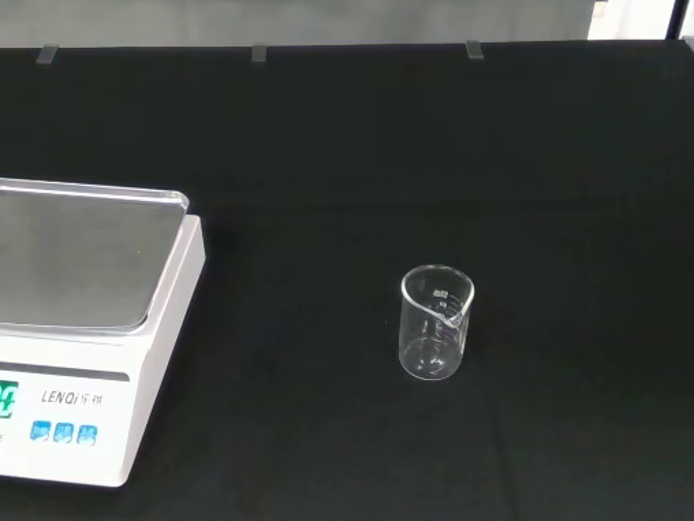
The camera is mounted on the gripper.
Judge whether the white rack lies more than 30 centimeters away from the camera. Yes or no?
Not found.
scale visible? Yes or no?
Yes.
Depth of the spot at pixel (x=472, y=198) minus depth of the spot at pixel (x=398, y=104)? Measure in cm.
About -12.4 centimeters.
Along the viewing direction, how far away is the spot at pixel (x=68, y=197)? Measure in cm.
About 68.7 centimeters.
